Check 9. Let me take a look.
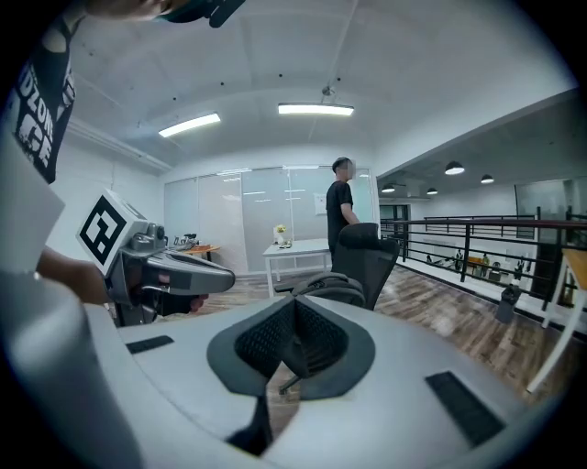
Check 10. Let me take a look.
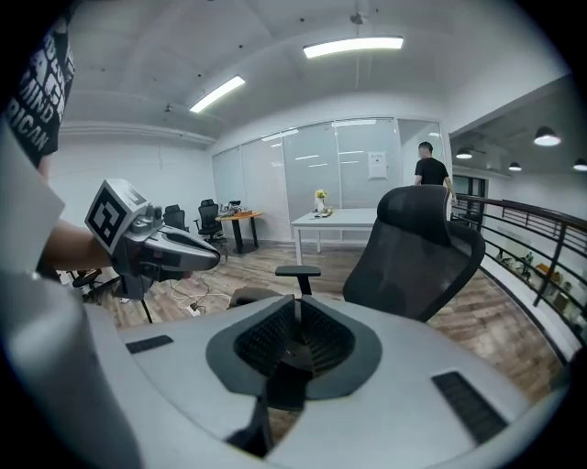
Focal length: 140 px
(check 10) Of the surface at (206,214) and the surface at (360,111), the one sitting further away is the surface at (206,214).
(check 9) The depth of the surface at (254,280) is 9 feet.
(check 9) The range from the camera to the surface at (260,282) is 9 feet.
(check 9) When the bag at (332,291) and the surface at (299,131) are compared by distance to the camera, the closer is the bag at (332,291).
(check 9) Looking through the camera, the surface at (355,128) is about 10 feet away.
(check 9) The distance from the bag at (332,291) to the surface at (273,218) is 9 feet.
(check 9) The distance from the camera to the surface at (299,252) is 5 feet.
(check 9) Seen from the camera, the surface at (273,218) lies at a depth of 10 feet.
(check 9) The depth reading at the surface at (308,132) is 10 feet.
